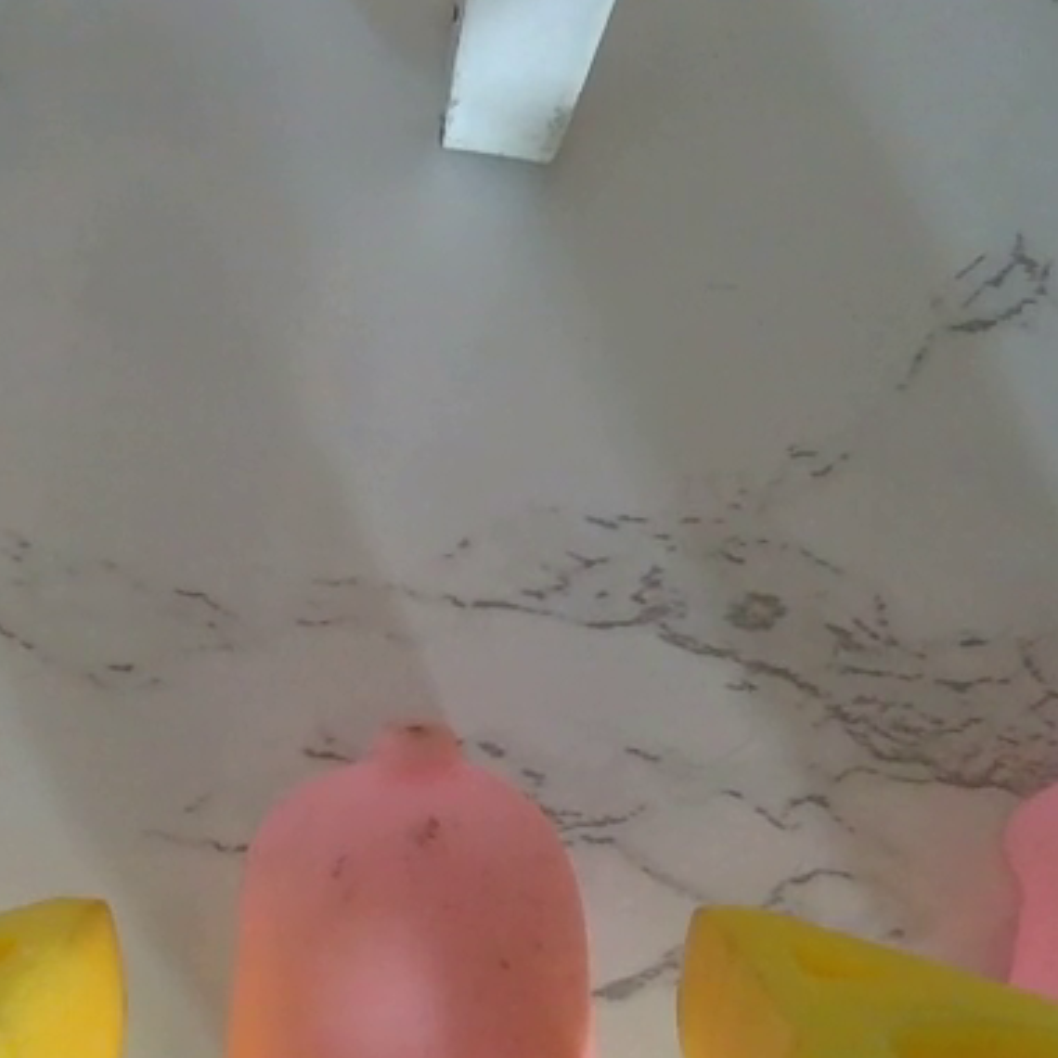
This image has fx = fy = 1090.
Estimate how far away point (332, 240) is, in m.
0.111
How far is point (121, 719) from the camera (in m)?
0.106
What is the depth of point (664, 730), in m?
0.109
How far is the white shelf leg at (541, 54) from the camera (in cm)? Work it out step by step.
Physical size ~ 1.1 cm
Opposite edges: (459, 43), (591, 62)
Size in pixels = sqrt((591 - 459)**2 + (62 - 43)**2) = 133 px
Distance = focal length * physical size / size in pixels = 1090 * 1.1 / 133 = 9.0 cm
